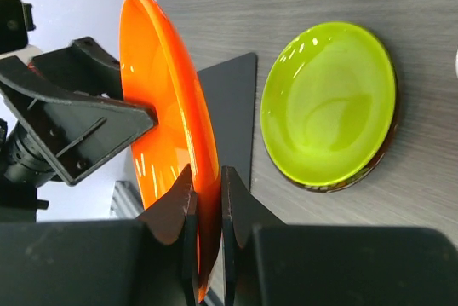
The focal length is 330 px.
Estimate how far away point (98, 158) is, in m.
0.237
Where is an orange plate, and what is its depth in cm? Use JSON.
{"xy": [160, 79], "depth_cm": 19.1}
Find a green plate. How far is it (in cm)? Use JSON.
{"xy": [329, 101], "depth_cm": 31.5}
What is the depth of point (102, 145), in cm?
23.1
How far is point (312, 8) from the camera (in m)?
0.357
